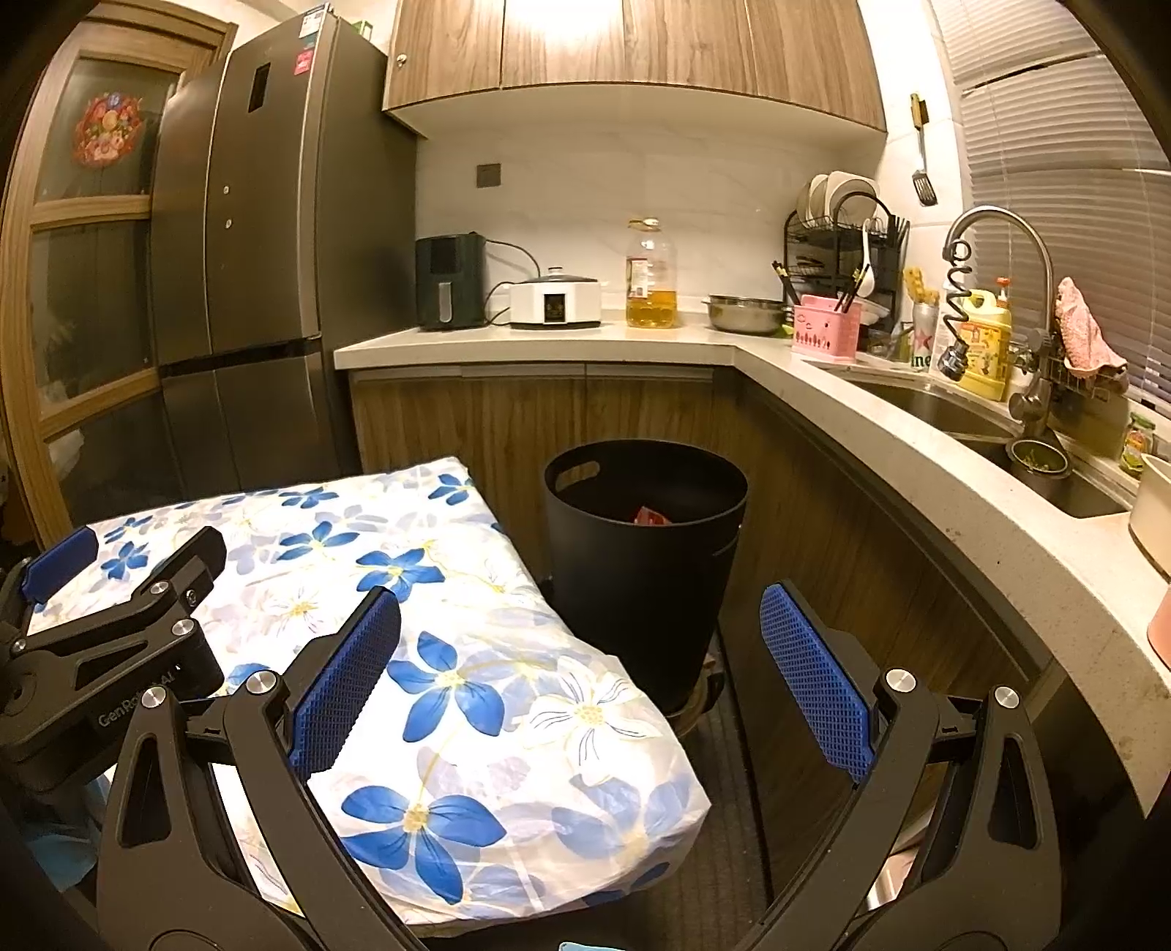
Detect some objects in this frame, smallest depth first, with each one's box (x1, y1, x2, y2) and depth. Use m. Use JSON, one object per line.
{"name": "black trash can", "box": [545, 440, 747, 715], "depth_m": 0.376}
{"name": "pink plastic basket", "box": [793, 294, 861, 363], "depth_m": 0.812}
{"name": "black dish rack", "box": [783, 190, 909, 328], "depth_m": 0.912}
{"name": "white rice cooker", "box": [509, 267, 601, 329], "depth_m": 1.145}
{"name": "glass oil jar", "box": [626, 218, 677, 328], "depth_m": 1.192}
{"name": "black air fryer", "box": [416, 233, 486, 330], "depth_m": 1.202}
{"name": "stainless steel pot", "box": [706, 295, 790, 335], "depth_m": 1.224}

